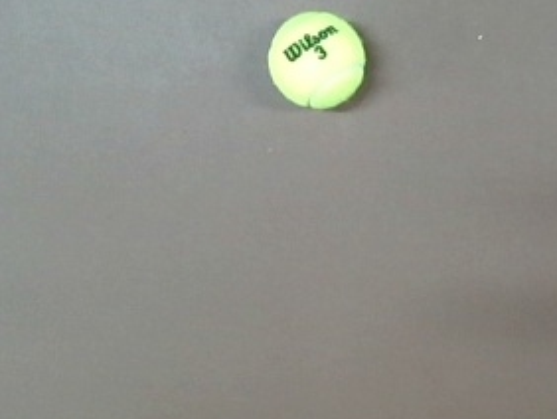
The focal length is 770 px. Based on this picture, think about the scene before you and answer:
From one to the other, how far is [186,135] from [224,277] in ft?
0.382

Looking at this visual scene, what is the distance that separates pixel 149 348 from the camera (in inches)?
25.69

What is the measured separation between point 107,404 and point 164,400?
0.048m

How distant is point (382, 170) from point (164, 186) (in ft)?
0.565

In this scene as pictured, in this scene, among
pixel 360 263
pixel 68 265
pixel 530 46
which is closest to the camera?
pixel 530 46

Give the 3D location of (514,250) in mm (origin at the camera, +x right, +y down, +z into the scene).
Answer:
(187, 32, 589)

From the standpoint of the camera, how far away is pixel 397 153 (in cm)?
59.4

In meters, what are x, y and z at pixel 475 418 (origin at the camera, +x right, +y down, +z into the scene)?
(0.162, 0.173, 0.614)

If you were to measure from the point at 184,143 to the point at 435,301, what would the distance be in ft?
0.769

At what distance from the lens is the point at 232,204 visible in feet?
2.044

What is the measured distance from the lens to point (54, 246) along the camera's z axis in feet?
2.143

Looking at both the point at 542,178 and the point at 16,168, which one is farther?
the point at 16,168

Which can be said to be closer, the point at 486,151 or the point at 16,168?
the point at 486,151

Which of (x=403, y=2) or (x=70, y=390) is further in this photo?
(x=70, y=390)

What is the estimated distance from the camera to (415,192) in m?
0.596

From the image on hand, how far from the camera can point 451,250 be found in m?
0.598

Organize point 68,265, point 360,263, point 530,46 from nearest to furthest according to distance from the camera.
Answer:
point 530,46 < point 360,263 < point 68,265

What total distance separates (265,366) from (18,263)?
0.215m

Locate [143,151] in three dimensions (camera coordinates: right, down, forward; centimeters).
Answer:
(-10.3, -4.5, 62.9)

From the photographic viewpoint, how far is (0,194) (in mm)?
654

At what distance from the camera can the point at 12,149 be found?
647 millimetres

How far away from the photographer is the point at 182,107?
2.030 ft

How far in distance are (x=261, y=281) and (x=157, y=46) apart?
199 mm
